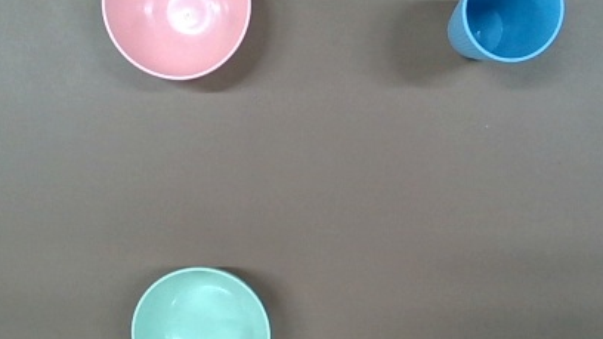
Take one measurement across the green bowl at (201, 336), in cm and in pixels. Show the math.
True size: about 13.5 cm
Edge pixels: (132, 333), (269, 333)
Size in the image = 269 - 132 = 137 px
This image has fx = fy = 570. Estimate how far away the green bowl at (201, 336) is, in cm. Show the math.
Distance = focal length * true size / size in the image = 570 * 13.5 / 137 = 56.2 cm
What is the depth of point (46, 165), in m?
0.589
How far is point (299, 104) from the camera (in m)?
0.578
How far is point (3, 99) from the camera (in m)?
0.581
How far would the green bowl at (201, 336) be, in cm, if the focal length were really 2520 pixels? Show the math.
Distance = focal length * true size / size in the image = 2520 * 13.5 / 137 = 248.3 cm
